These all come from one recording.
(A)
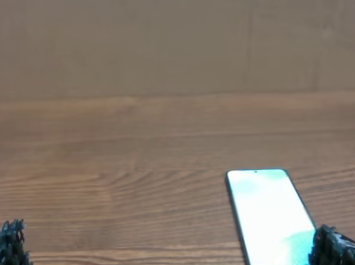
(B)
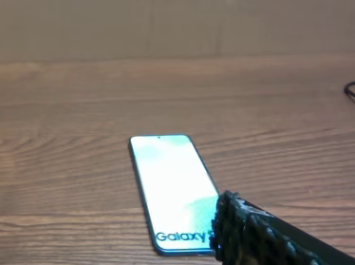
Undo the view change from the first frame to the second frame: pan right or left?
left
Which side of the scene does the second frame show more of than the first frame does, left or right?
right
